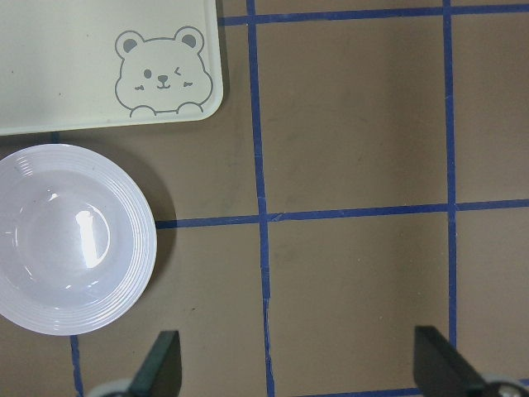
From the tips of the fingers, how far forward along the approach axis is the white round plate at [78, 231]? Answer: About 31 cm along the axis.
